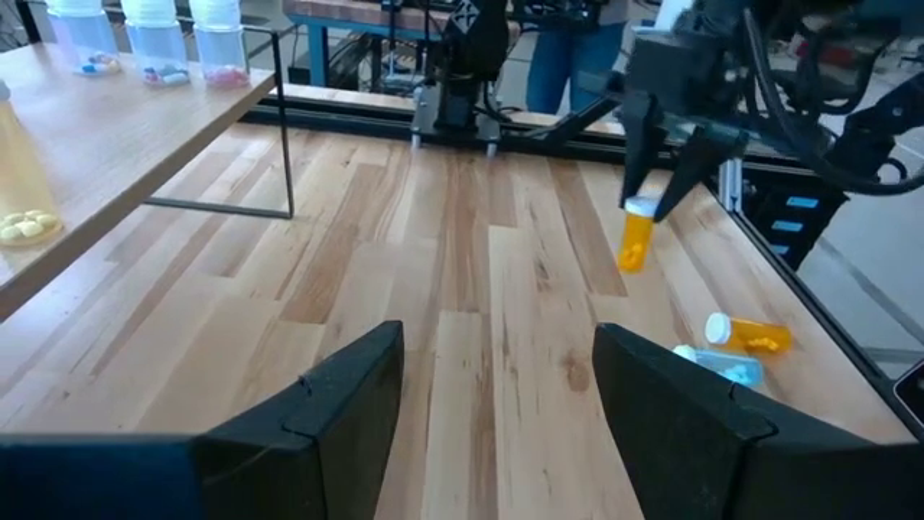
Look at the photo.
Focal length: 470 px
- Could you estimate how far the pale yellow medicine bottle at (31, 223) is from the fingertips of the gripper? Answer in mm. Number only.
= 210
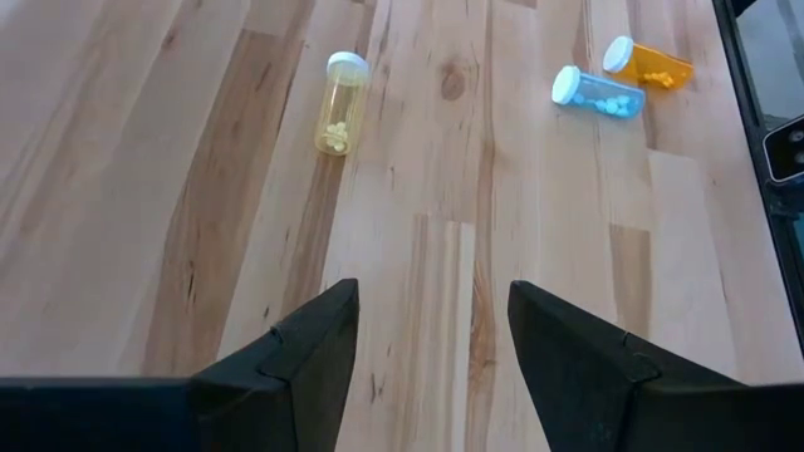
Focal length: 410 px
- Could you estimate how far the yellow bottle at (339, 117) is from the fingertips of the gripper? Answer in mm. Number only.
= 190
